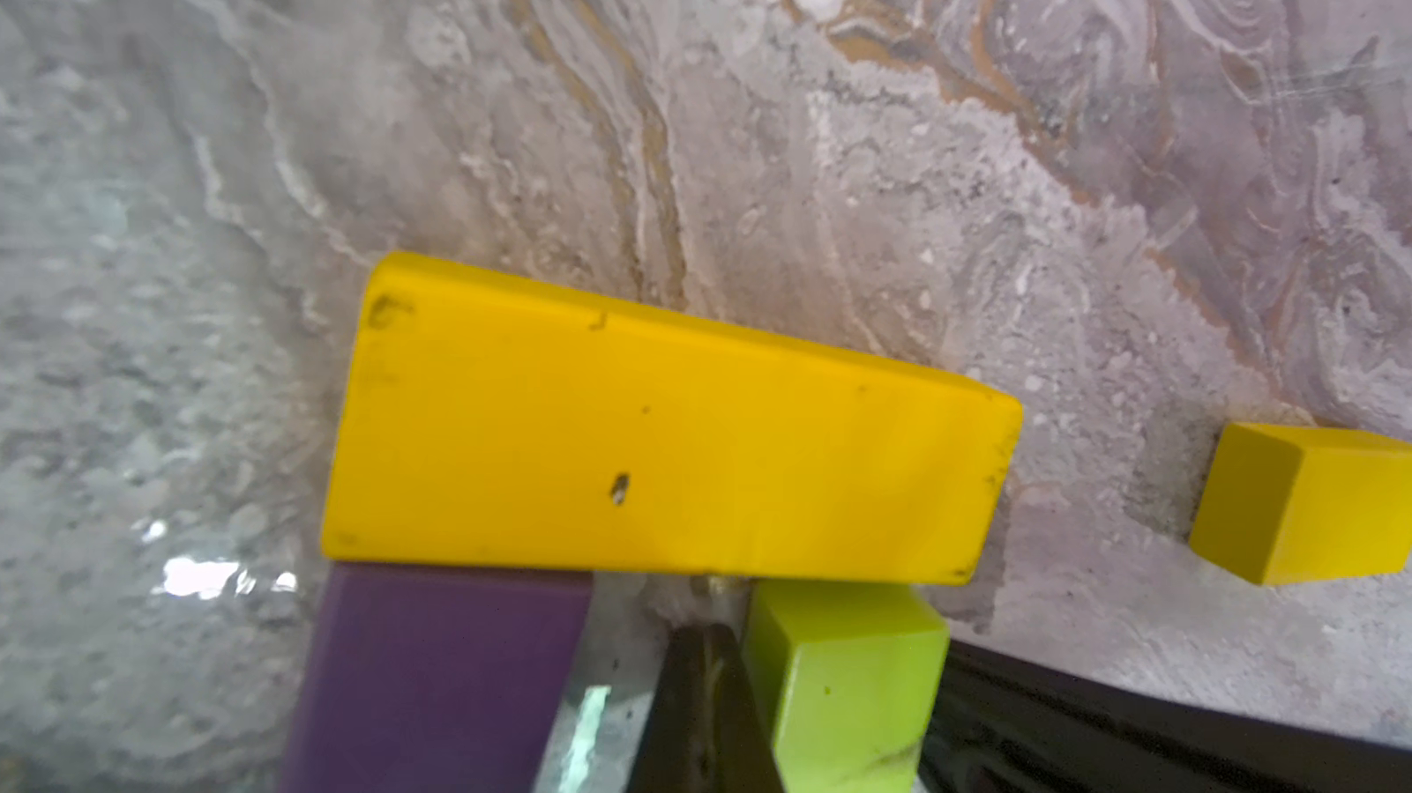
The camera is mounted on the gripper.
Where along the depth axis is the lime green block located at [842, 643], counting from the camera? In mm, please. 88 mm.
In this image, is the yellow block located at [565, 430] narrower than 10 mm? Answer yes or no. No.
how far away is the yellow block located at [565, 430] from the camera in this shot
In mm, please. 67 mm.
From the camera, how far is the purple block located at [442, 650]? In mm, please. 67 mm.
